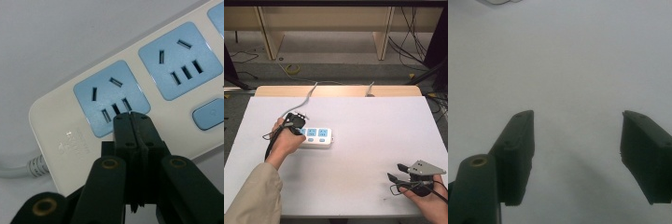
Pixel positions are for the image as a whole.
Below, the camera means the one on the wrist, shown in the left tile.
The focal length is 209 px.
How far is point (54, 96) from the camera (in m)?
0.124
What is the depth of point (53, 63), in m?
0.161
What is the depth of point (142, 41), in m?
0.118
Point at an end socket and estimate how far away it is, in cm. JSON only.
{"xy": [112, 102], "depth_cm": 11.7}
